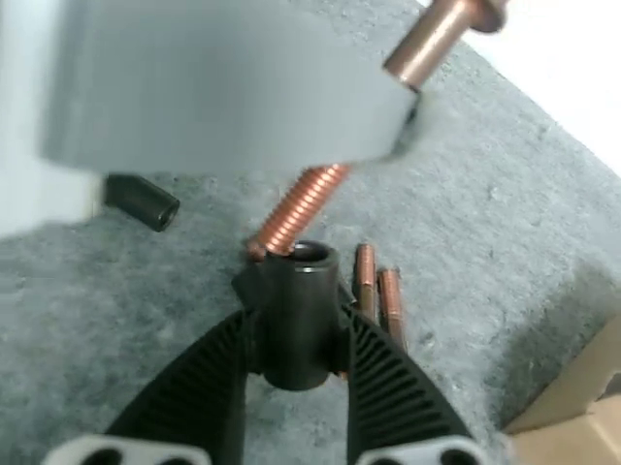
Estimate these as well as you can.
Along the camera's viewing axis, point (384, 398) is 90 mm out.
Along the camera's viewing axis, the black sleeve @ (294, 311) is 112 mm out.
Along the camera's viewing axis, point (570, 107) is 397 mm out.
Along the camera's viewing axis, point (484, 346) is 229 mm out.
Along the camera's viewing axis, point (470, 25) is 90 mm out.
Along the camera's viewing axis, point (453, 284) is 246 mm out.
